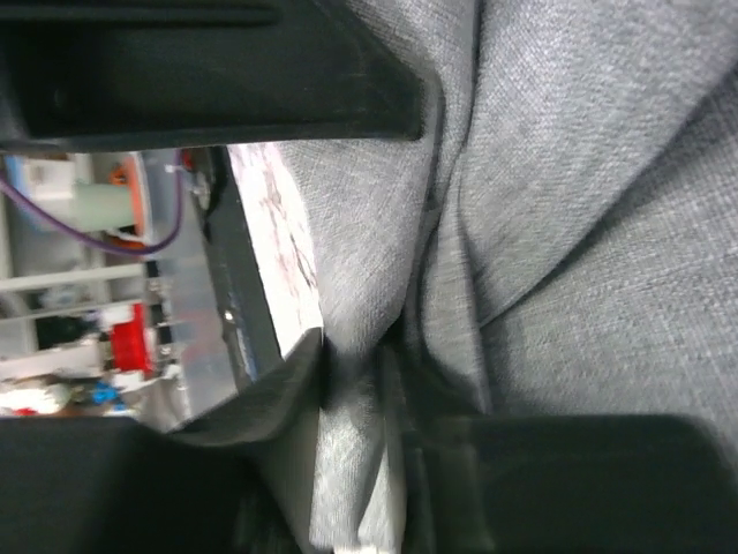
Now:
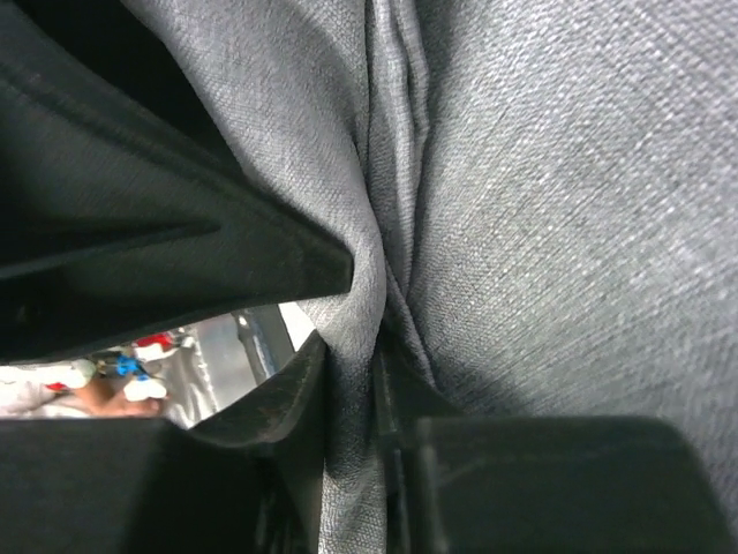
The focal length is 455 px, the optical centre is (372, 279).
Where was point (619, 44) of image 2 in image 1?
out of view
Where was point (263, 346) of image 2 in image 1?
[246, 340]
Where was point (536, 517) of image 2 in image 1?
on the gripper
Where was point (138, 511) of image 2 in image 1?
on the gripper
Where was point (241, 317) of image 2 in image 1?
[228, 313]
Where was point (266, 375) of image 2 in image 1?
[246, 367]
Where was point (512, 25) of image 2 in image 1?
out of view
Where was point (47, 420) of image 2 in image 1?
on the gripper
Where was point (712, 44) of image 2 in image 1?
out of view
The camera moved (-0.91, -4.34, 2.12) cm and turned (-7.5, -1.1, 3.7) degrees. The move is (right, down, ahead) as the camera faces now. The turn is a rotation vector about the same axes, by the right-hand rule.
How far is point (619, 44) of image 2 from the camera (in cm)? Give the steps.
In image 1: out of view, so can't triangulate
Depth ≈ 6.5 cm
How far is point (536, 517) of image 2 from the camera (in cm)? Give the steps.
In image 1: it moves with the camera, so can't triangulate
Depth ≈ 3.0 cm
